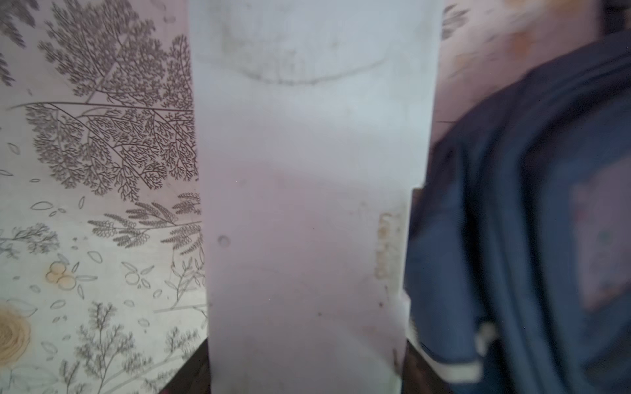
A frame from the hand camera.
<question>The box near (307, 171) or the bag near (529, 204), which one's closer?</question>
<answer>the box</answer>
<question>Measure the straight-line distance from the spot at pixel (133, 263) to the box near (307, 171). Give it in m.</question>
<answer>0.142 m</answer>
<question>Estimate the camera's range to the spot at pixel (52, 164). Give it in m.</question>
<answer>0.127 m</answer>
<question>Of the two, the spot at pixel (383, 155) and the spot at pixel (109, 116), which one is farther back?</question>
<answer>the spot at pixel (109, 116)</answer>
